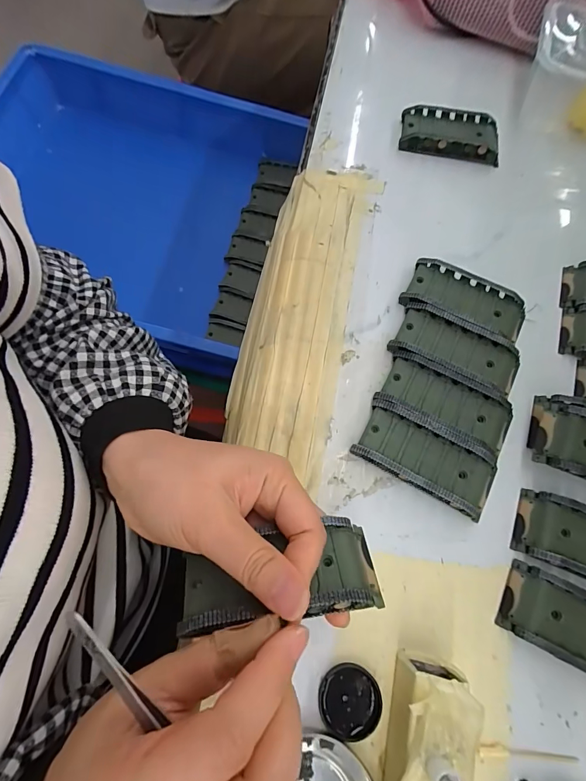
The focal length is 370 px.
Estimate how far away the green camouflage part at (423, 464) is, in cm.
26.0
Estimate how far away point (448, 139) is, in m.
0.354
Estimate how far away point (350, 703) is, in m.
0.214
